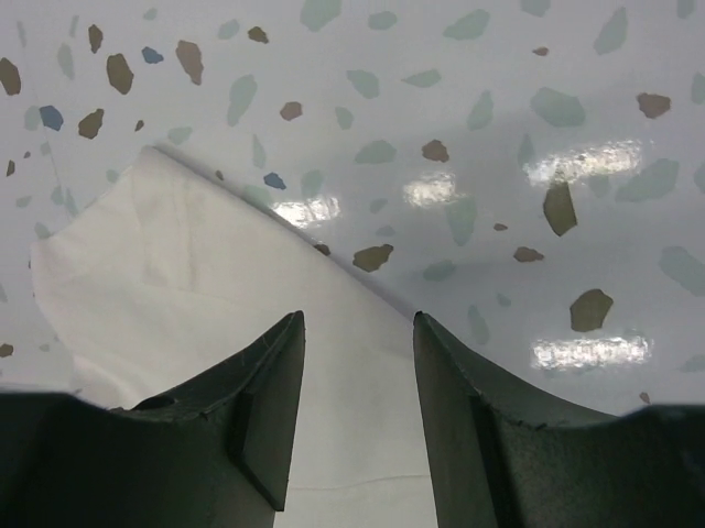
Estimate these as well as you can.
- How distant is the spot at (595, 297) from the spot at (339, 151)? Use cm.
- The segment joining the spot at (339, 151) and the spot at (595, 297) has a length of 12.2 cm.
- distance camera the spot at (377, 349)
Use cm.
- Relative to the camera, the spot at (377, 349) sits at a depth of 20.1 cm.
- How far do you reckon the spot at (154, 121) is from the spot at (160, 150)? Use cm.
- The actual distance between the spot at (154, 121) and the spot at (160, 150) is close to 1.4 cm.
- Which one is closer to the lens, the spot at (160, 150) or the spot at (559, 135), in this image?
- In the comparison between the spot at (160, 150) and the spot at (559, 135), the closer to the camera is the spot at (559, 135).
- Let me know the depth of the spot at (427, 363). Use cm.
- The distance from the camera to the spot at (427, 363) is 11.7 cm.
